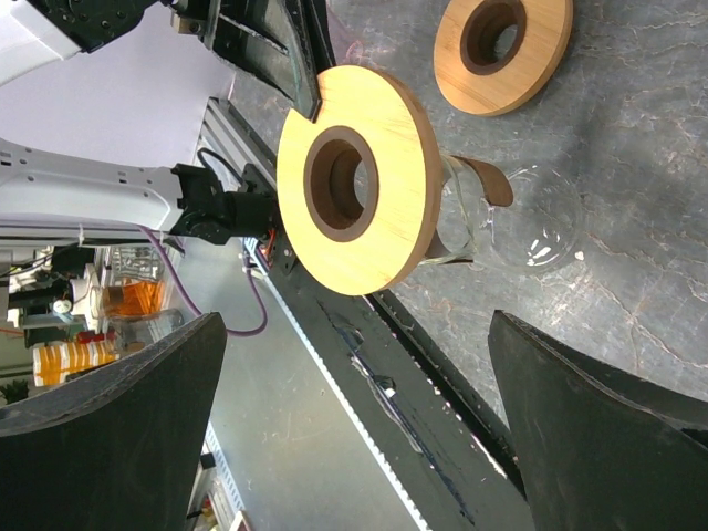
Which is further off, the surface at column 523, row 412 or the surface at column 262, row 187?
the surface at column 262, row 187
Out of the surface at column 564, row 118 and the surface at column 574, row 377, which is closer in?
the surface at column 574, row 377
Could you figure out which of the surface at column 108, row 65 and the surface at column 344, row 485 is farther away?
the surface at column 108, row 65
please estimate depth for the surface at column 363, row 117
9.2 inches
